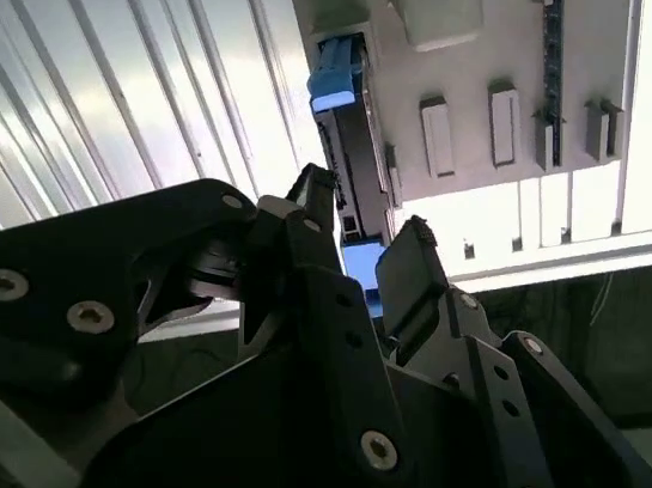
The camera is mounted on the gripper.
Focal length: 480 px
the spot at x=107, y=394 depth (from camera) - 7 cm
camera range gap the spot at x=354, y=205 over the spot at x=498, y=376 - 12 cm
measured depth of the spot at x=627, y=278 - 137 cm
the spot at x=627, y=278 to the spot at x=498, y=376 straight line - 155 cm
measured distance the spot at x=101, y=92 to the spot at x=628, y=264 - 45 cm
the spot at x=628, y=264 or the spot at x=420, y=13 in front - the spot at x=420, y=13
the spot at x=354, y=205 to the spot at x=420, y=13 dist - 8 cm
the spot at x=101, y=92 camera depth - 35 cm
